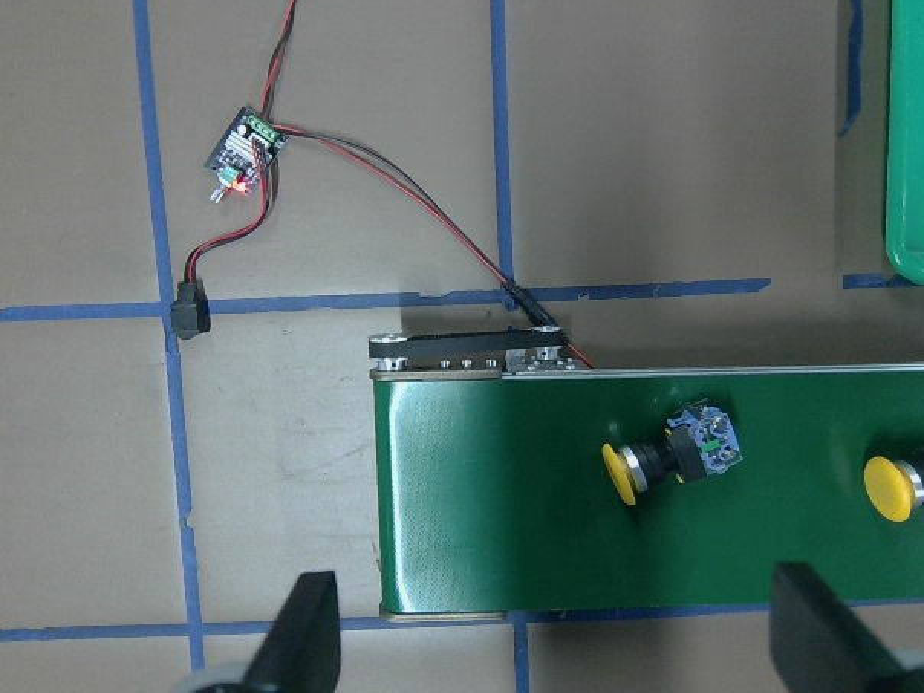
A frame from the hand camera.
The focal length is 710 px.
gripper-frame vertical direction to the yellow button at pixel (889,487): down
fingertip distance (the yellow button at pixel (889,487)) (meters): 0.350
